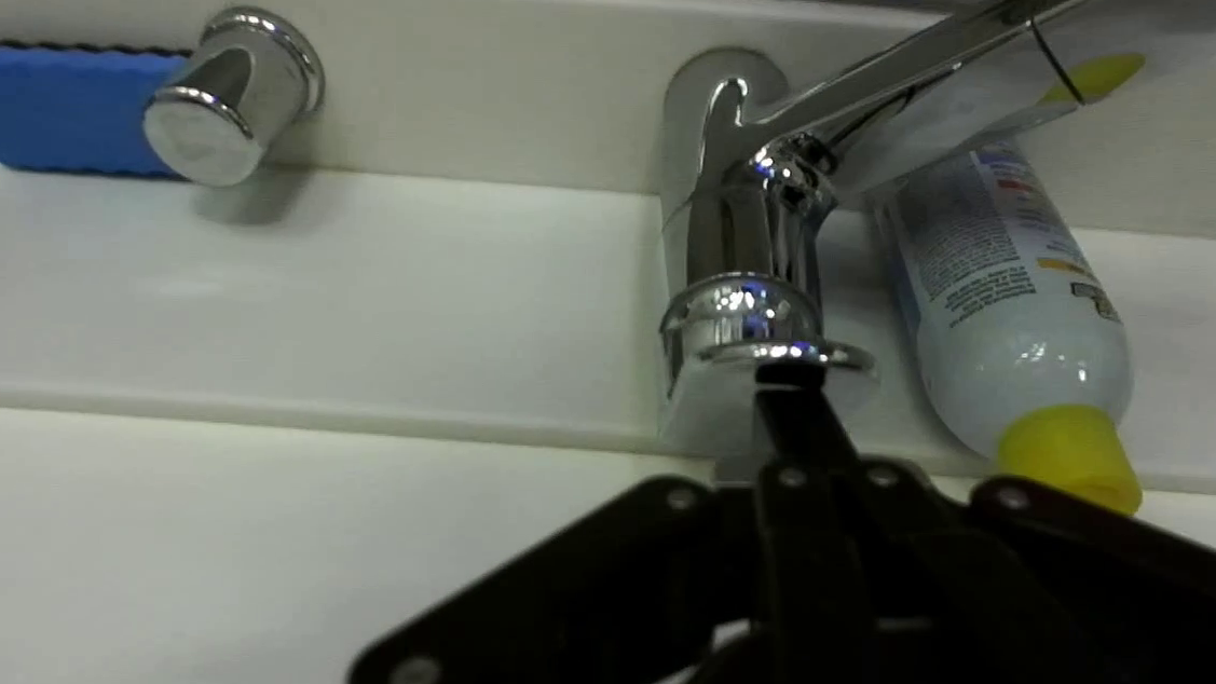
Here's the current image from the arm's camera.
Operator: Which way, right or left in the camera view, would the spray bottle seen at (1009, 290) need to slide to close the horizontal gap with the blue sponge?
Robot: left
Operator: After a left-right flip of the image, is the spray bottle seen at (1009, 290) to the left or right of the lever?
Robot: left
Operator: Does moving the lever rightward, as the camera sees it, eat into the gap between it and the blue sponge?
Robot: no
